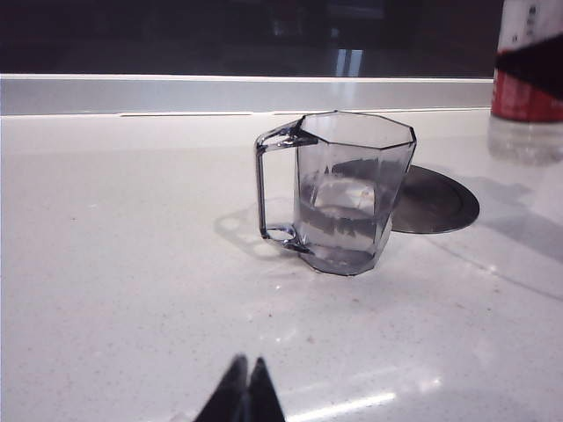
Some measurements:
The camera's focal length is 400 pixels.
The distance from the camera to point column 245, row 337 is 23.6 cm.
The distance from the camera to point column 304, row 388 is 20.9 cm.
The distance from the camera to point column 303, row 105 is 69.8 cm.
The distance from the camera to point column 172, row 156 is 47.1 cm.
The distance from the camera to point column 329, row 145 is 24.3 cm.
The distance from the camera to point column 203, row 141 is 52.7 cm.
